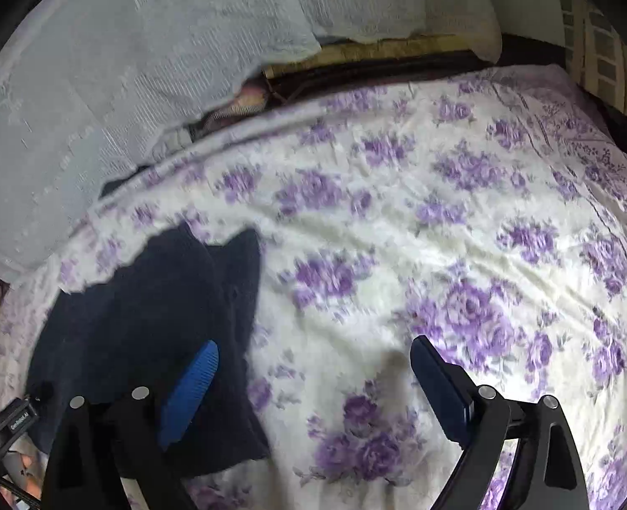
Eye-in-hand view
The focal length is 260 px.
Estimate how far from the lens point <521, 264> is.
The depth is 0.125 m.
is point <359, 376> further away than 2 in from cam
yes
